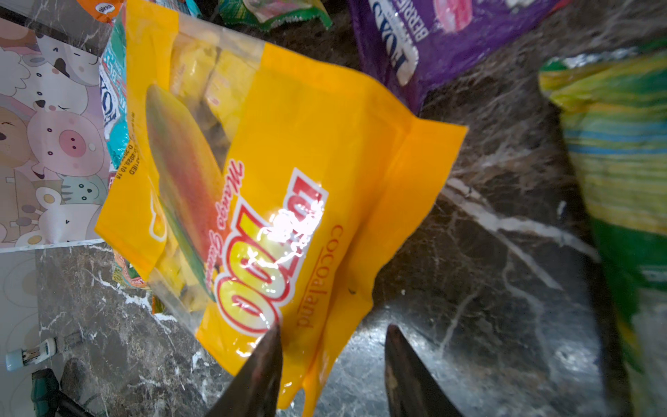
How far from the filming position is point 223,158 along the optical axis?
0.09 meters

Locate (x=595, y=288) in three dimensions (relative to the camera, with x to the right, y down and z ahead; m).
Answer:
(0.098, 0.029, 0.087)

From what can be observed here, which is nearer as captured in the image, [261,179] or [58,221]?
[261,179]

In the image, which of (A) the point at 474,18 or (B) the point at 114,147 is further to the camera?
(B) the point at 114,147

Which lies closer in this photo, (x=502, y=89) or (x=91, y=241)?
(x=502, y=89)

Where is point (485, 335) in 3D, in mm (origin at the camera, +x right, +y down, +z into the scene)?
(68, 54, 104)

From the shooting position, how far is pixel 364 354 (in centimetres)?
13.2

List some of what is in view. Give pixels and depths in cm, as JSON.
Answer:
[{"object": "big yellow packet", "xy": [288, 162], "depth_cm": 7.4}]

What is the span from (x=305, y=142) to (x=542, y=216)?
0.10m

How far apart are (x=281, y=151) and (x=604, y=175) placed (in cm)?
10.3

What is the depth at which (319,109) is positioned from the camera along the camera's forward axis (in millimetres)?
70

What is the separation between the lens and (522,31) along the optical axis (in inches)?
3.17

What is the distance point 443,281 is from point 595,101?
0.08m

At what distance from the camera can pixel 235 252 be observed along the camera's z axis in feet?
0.28

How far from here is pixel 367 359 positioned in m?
0.13

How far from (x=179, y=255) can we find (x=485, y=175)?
152 millimetres

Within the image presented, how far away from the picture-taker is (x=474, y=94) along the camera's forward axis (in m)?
0.10

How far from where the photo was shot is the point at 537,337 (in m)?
0.10
